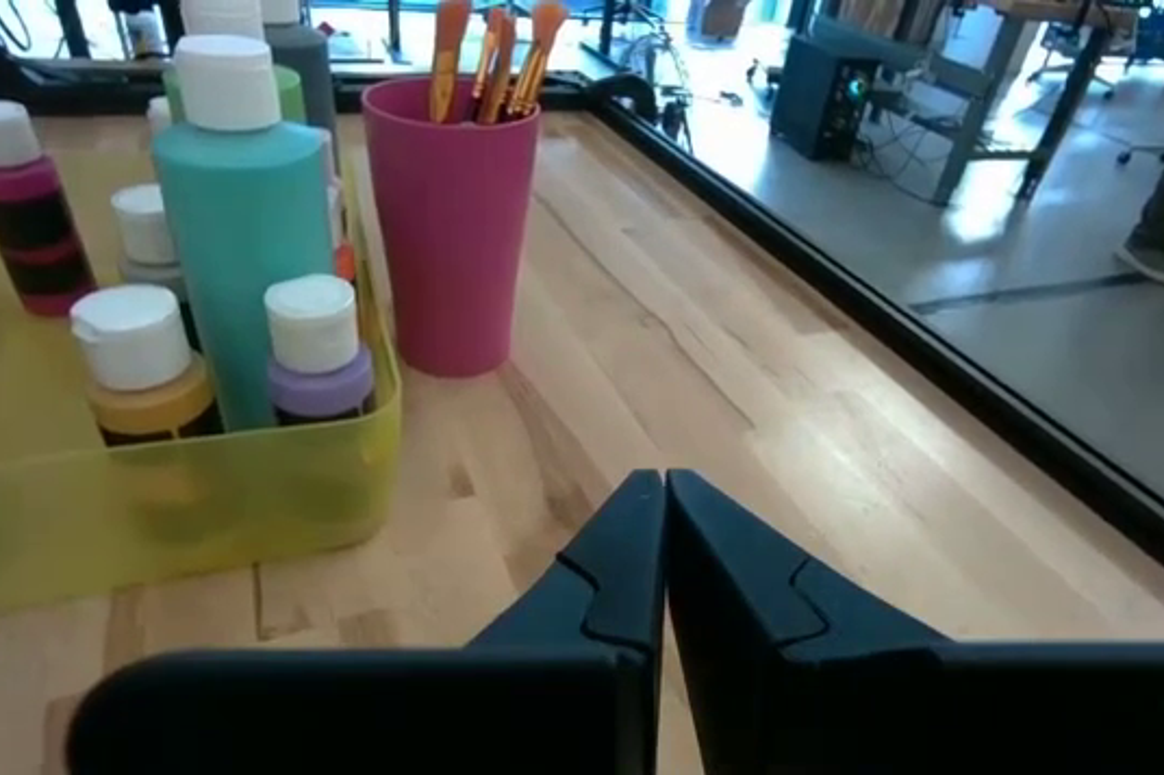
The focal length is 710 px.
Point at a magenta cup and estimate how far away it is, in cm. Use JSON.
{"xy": [452, 170], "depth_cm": 29.0}
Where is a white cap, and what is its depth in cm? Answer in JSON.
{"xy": [124, 318], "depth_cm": 19.9}
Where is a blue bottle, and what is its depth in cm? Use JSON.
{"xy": [239, 161], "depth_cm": 20.7}
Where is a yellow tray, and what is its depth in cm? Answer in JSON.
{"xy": [72, 519], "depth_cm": 21.3}
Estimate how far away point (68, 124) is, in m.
0.568
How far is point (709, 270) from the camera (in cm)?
49.2
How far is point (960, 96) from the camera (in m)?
3.156
